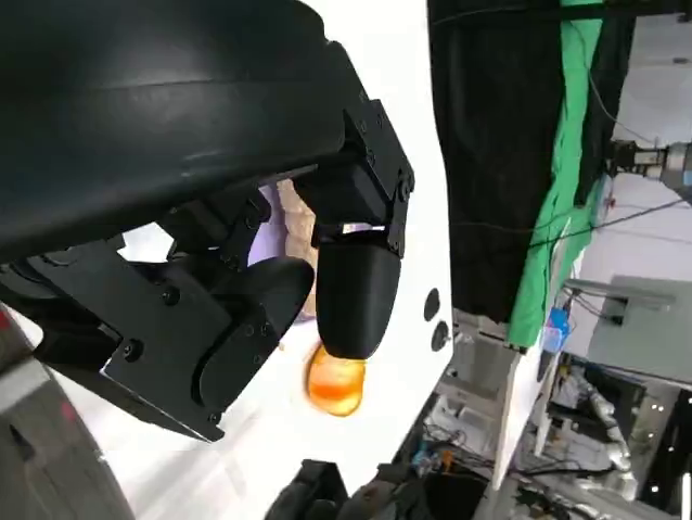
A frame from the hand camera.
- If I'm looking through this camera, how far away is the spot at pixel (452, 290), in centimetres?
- 114.4 centimetres
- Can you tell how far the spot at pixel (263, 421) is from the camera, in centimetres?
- 39.7 centimetres
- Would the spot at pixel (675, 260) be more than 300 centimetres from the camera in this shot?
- no
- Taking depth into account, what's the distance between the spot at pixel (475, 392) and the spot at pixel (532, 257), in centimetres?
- 52.8 centimetres
